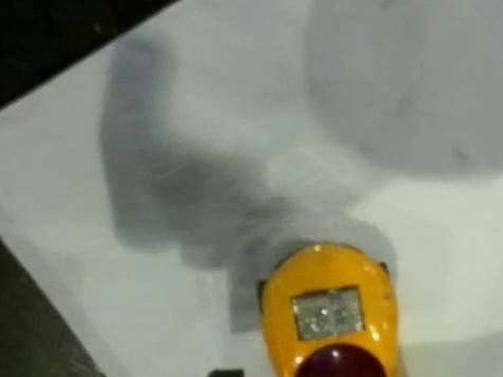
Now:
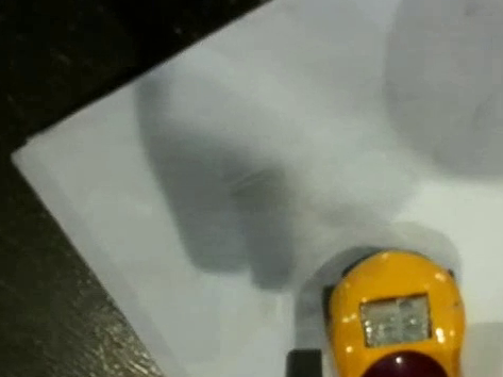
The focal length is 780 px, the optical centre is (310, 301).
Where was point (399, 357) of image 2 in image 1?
[334, 350]
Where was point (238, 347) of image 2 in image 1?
[175, 344]
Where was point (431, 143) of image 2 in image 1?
[356, 135]
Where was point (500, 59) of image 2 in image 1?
[420, 50]
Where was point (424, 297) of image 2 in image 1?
[355, 290]
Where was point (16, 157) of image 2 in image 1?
out of view
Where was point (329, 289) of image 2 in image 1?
[261, 283]
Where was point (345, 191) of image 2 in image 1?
[273, 185]
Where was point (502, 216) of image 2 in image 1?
[432, 207]
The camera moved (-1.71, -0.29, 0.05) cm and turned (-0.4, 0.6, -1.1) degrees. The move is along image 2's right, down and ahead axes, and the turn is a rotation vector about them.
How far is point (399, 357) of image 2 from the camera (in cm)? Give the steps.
Match in image 1: (334, 350)
Lens distortion: small
Without the rotation = (334, 350) rotated by (0.4, -0.6, 1.1) degrees = (325, 345)
Parallax in x = 325 - 399 = -74 px
Pixels from centre = 325 - 310 = 15 px
Depth = (focal length * move right - pixels from centre * move ahead) / parallax = (780 * (-1.71) - 15 * 0.05) / (-74) = (-1333.8 - 0.75) / (-74) = -1334.55 / (-74) = 18.0 cm
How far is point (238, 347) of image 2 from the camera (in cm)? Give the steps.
Match in image 1: (175, 344)
Lens distortion: small
Without the rotation = (175, 344) rotated by (0.4, -0.6, 1.1) degrees = (166, 336)
Parallax in x = 166 - 238 = -72 px
Pixels from centre = 166 - 310 = -144 px
Depth = (focal length * move right - pixels from centre * move ahead) / parallax = (780 * (-1.71) - (-144) * 0.05) / (-72) = (-1333.8 - (-7.2)) / (-72) = -1326.6 / (-72) = 18.4 cm
